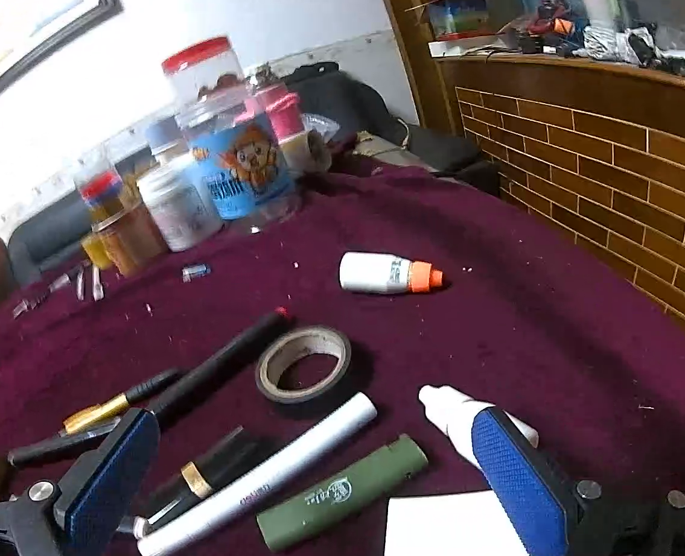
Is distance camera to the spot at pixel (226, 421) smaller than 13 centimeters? No.
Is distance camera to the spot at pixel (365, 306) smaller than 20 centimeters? No.
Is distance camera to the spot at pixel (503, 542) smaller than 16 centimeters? Yes.
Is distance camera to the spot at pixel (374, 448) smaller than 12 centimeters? No.
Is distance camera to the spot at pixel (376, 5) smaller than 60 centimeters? No.
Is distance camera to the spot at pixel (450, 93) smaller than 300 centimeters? Yes.
